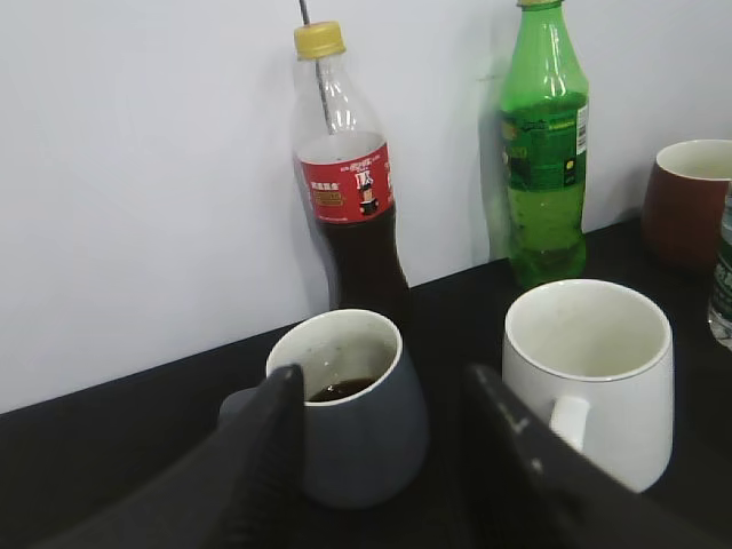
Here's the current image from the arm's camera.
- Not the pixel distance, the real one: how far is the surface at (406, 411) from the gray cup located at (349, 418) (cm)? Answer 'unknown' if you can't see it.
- ~3.9 cm
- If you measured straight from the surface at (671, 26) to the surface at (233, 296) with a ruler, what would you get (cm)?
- ~41.2 cm
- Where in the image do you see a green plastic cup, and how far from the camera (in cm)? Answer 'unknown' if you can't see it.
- unknown
